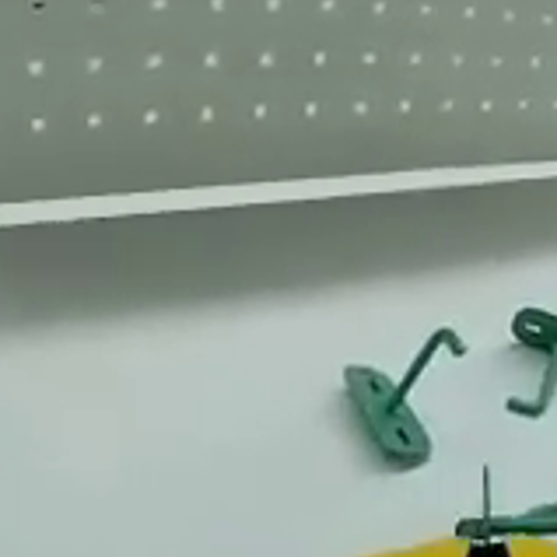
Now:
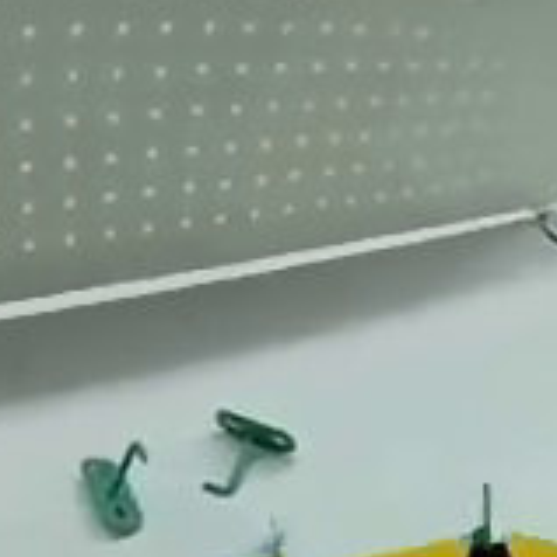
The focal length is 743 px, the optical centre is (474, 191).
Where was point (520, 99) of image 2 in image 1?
out of view
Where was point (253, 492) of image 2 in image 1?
out of view
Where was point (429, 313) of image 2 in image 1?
out of view
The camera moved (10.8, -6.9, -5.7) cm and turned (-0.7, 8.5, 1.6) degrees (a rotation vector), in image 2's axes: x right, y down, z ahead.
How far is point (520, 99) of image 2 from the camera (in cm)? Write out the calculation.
In image 1: out of view, so can't triangulate
Depth ≈ 59.3 cm
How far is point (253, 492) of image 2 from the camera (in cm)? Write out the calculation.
In image 1: out of view, so can't triangulate
Depth ≈ 34.4 cm
